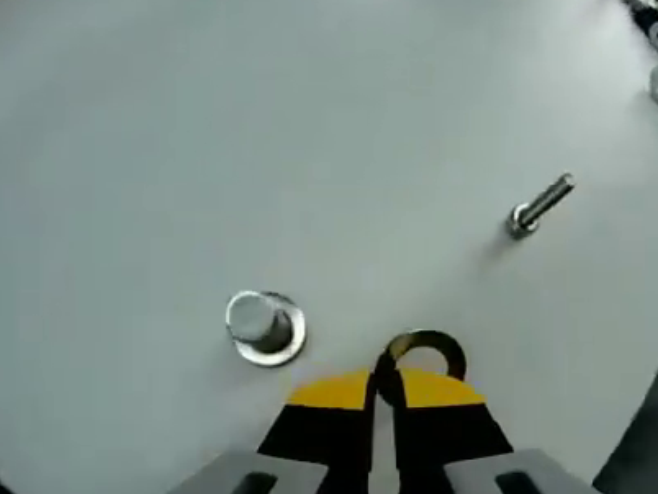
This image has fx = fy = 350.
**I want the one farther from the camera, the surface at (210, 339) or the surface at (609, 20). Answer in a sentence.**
From the camera's viewpoint, the farther of the surface at (210, 339) and the surface at (609, 20) is the surface at (609, 20).

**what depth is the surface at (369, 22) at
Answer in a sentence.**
The surface at (369, 22) sits 0.264m from the camera.

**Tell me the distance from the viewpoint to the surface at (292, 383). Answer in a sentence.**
The surface at (292, 383) appears at a camera distance of 0.165m.

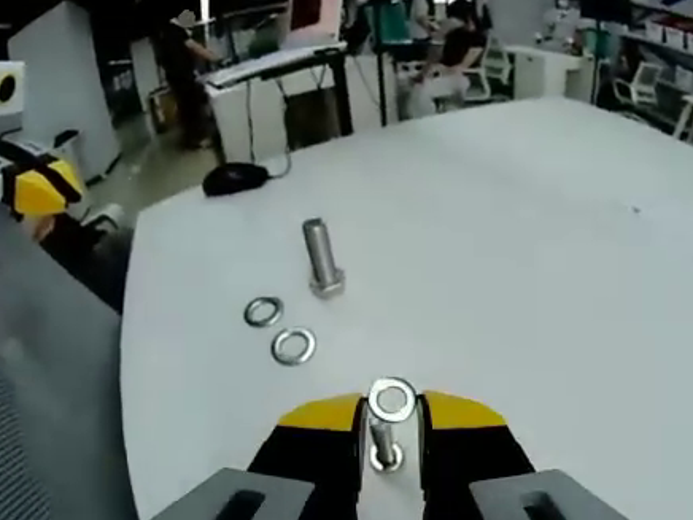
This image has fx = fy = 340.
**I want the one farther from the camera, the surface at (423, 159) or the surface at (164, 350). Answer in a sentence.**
From the camera's viewpoint, the farther of the surface at (423, 159) and the surface at (164, 350) is the surface at (423, 159).

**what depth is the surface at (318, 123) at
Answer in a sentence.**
The surface at (318, 123) sits 2.292m from the camera.

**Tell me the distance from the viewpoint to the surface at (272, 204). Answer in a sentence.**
The surface at (272, 204) appears at a camera distance of 0.438m.

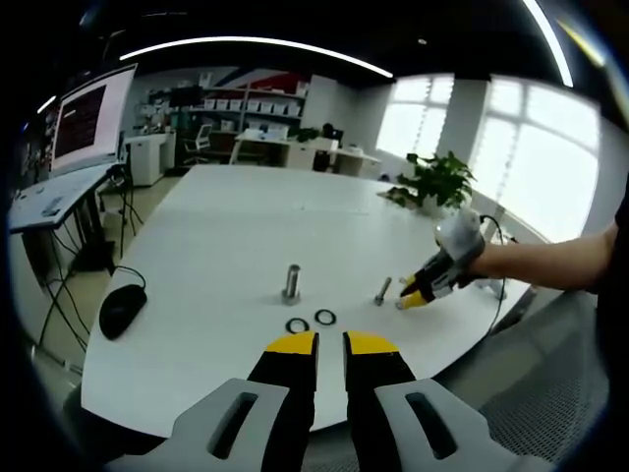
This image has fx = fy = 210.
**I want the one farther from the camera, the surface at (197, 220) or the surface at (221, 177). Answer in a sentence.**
From the camera's viewpoint, the farther of the surface at (197, 220) and the surface at (221, 177) is the surface at (221, 177).

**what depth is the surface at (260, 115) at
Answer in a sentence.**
The surface at (260, 115) sits 4.431m from the camera.

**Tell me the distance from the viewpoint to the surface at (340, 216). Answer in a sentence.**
The surface at (340, 216) appears at a camera distance of 0.691m.

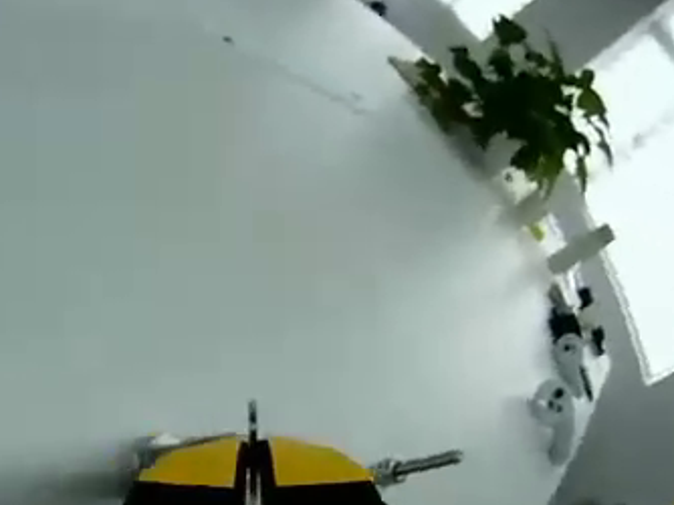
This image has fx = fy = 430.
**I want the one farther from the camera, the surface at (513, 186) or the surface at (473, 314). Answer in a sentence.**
From the camera's viewpoint, the farther of the surface at (513, 186) and the surface at (473, 314) is the surface at (513, 186).

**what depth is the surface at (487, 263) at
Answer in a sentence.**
The surface at (487, 263) sits 0.646m from the camera.

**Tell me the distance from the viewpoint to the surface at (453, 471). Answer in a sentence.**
The surface at (453, 471) appears at a camera distance of 0.328m.

